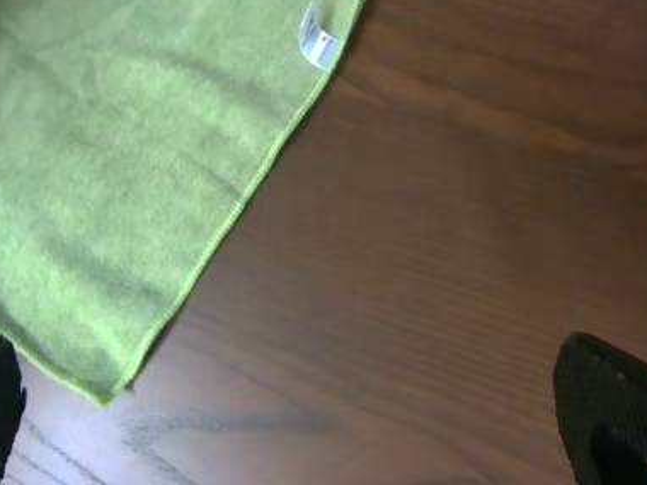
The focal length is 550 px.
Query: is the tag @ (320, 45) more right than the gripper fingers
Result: Yes
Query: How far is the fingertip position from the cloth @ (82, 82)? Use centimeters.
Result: 30.5 cm
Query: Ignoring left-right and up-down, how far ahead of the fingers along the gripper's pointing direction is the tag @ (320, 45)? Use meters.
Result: 0.273 m
